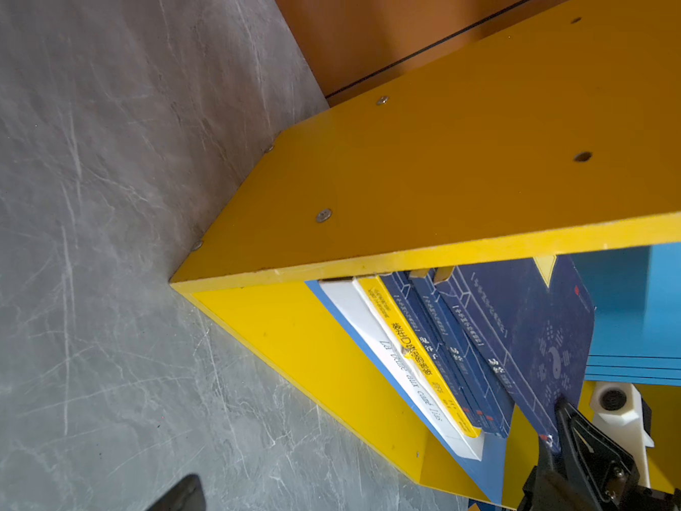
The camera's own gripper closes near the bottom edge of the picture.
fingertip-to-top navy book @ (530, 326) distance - 7 inches
